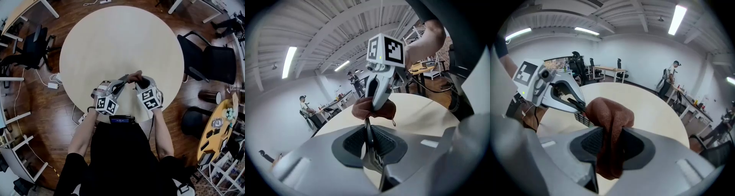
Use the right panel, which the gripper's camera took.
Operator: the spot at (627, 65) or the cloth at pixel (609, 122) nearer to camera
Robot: The cloth at pixel (609, 122) is closer.
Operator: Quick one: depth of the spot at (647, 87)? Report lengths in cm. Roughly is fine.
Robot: Maybe 267 cm.
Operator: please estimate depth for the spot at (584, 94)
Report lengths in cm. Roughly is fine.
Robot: Its depth is about 43 cm.
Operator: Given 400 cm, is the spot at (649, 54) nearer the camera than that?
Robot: Yes
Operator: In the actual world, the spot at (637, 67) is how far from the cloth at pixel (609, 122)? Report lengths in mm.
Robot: Around 3181 mm.
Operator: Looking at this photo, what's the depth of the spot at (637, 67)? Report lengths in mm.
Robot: Estimated at 2564 mm.
